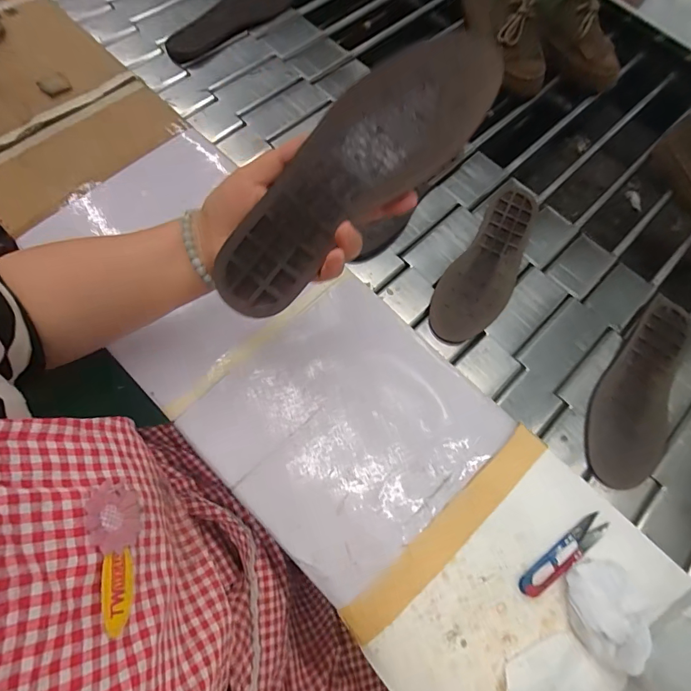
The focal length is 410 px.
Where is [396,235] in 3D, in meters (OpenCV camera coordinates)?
(0.068, -0.146, 0.546)

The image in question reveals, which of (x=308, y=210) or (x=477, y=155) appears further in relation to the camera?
(x=477, y=155)

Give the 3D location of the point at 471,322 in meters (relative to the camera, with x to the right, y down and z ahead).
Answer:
(0.157, -0.028, 0.511)

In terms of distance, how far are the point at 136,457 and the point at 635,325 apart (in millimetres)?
575

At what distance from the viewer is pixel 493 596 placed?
361 mm

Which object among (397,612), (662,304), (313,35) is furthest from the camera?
(313,35)

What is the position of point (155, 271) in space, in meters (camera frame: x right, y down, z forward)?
(-0.154, -0.060, 0.333)

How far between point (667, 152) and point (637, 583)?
0.601m

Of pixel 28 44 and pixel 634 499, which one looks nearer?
pixel 634 499

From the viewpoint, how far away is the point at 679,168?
1.967ft

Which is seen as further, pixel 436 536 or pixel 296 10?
pixel 296 10

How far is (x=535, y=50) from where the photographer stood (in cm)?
62.9

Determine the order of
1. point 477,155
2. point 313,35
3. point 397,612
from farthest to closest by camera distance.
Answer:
point 313,35
point 477,155
point 397,612

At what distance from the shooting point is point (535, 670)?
34.2 centimetres

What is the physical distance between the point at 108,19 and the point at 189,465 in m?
0.704

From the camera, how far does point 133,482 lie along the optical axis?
26.3 cm

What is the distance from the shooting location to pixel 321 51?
66.3 cm

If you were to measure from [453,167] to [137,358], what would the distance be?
19.15 inches

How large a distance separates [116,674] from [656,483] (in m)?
0.529

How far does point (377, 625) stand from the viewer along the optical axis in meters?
0.355

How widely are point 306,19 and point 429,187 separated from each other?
39.0 centimetres

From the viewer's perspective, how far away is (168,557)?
0.267m

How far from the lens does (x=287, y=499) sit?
392mm
